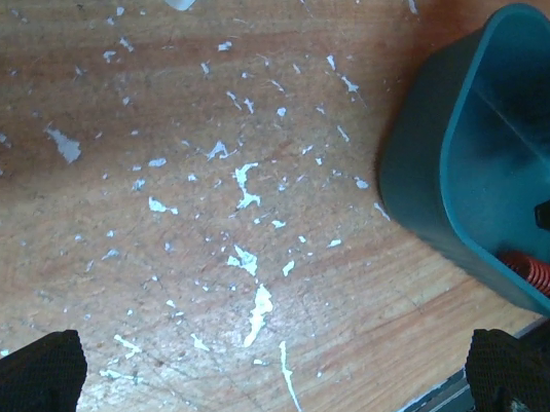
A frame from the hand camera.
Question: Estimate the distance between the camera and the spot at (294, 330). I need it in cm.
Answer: 25.1cm, roughly.

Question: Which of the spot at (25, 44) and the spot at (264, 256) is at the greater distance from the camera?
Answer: The spot at (264, 256) sits farther back.

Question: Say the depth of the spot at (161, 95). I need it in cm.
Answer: I'd say 20.9cm.

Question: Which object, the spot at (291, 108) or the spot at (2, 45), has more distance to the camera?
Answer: Looks like the spot at (291, 108).

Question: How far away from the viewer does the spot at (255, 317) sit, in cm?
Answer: Depth: 23.8cm.

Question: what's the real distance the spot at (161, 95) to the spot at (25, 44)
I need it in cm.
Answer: Best guess: 6.4cm.

